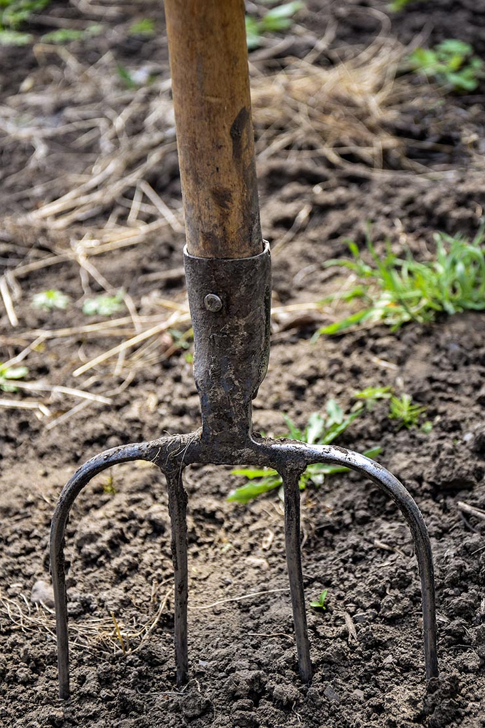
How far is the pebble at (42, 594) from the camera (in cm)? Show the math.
Edges: (42, 580), (42, 605)
Actual size ≈ 5.8 cm
Apparent size = 605 - 580 = 25 px
Focal length ≈ 740 px
Depth = focal length * actual size / apparent size = 740 * 5.8 / 25 = 171.7 cm
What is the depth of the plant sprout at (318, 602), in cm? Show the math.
Edges: (324, 589), (324, 610)
Actual size ≈ 4.6 cm
Apparent size = 610 - 589 = 21 px
Depth = focal length * actual size / apparent size = 740 * 4.6 / 21 = 162.1 cm
